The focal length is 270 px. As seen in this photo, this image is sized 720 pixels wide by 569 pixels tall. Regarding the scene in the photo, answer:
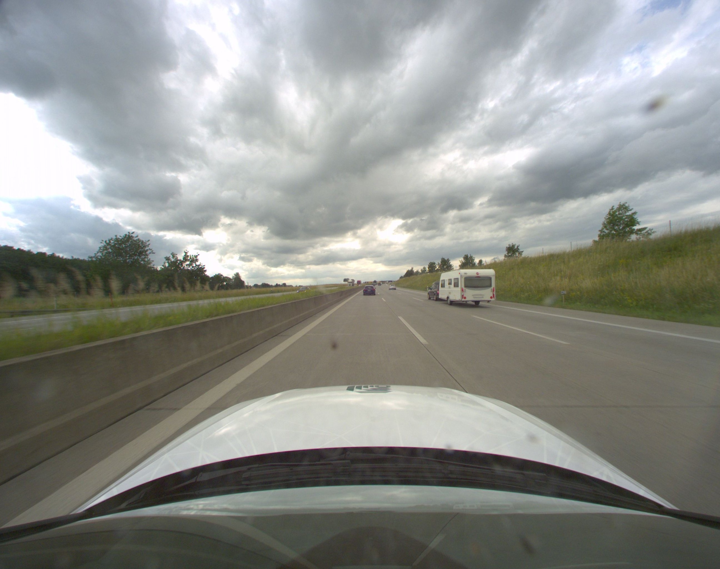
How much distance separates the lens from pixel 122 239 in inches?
1469

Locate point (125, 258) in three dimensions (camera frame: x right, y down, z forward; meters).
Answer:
(-33.12, -3.32, 37.26)

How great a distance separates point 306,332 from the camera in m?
8.95

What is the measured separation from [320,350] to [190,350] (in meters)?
2.61

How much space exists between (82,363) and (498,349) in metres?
6.91

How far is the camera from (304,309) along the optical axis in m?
12.7

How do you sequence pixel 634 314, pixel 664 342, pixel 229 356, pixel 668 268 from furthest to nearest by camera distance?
pixel 668 268, pixel 634 314, pixel 664 342, pixel 229 356

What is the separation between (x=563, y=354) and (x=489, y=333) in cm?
255

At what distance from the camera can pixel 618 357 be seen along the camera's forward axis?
5.42 m

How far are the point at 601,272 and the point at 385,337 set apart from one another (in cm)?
2367

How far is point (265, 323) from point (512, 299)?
72.6 ft

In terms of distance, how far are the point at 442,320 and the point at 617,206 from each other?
36878 mm

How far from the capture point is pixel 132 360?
3.47m

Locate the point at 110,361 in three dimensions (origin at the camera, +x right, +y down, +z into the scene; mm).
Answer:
(-3009, 920, 3191)

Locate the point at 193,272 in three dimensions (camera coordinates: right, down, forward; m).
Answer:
(-30.86, -1.77, 48.41)

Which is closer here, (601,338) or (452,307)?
(601,338)

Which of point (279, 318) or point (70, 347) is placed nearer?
point (70, 347)

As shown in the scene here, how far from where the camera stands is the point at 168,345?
409 cm

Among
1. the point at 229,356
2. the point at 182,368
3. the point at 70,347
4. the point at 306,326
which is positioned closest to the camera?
the point at 70,347

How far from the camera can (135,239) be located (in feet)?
128

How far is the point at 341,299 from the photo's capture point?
90.9ft

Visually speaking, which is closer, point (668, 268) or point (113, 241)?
point (668, 268)

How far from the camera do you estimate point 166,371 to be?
3.99 meters
